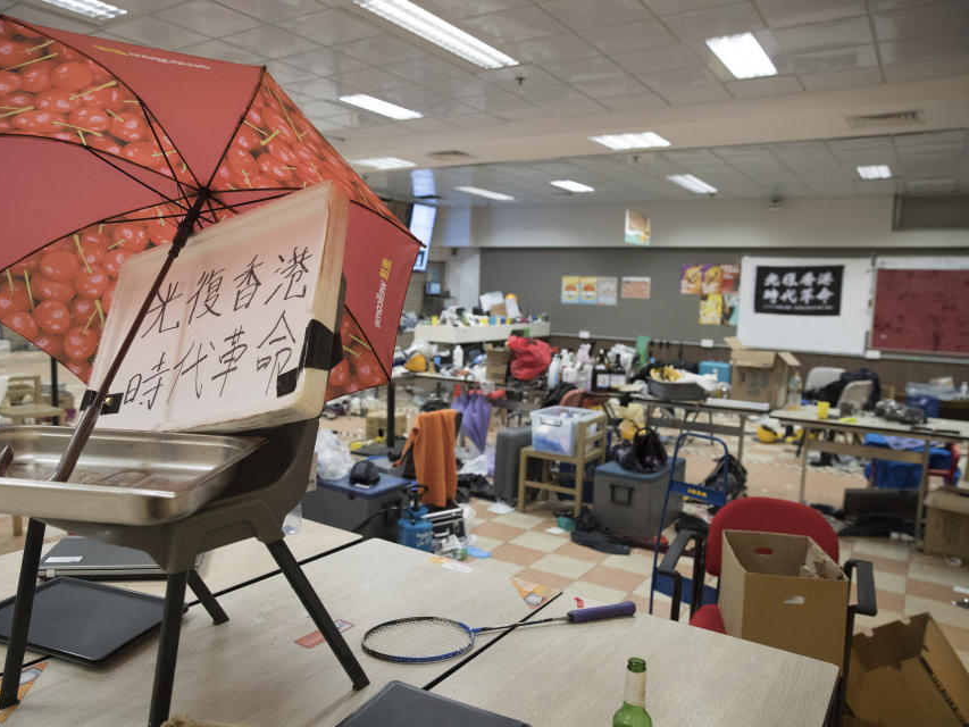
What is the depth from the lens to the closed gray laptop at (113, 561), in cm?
156.2
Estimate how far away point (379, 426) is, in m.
6.578
